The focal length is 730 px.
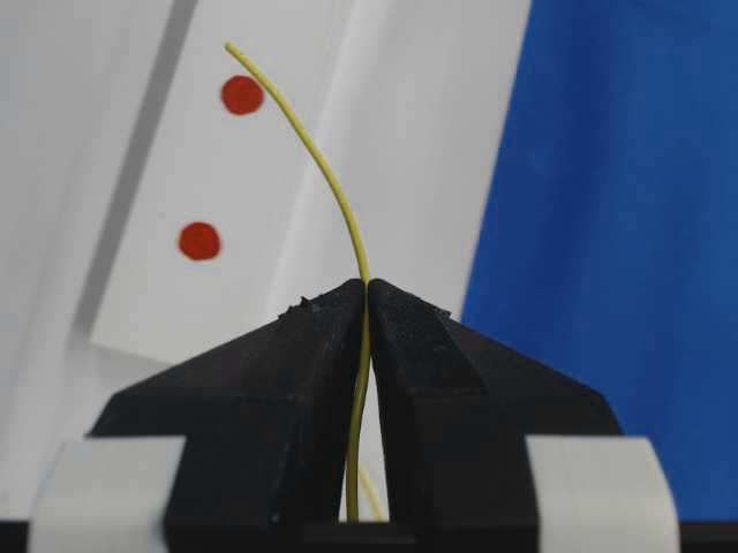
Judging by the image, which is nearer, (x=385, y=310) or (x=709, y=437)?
(x=385, y=310)

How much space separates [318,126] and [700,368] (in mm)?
205

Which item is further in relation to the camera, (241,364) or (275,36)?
(275,36)

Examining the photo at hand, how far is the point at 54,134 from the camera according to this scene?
30.6cm

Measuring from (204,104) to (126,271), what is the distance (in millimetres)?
74

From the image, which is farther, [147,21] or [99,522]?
[147,21]

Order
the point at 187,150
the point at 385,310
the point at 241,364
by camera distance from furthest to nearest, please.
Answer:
the point at 187,150 > the point at 385,310 > the point at 241,364

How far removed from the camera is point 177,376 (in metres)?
0.085

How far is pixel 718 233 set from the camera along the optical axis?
342 mm

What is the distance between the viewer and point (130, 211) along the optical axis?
28.9 centimetres

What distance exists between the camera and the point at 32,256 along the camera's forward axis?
0.978 feet

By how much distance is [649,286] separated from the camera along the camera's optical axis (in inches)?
13.22

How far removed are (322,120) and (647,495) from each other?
27.5 cm

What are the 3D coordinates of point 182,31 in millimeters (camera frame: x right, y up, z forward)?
(-75, 103, 316)

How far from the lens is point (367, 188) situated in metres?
0.322

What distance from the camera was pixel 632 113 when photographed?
1.131ft

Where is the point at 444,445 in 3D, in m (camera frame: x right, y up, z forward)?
(0.009, -0.017, 0.071)

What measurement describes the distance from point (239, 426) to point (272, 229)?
22.7 cm

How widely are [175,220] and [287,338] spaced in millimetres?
198

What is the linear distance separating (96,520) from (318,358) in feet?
0.119

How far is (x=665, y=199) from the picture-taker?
0.341 m

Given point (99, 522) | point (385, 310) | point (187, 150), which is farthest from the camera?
point (187, 150)

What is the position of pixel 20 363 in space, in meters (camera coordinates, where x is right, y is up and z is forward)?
(-0.134, -0.037, 0.292)
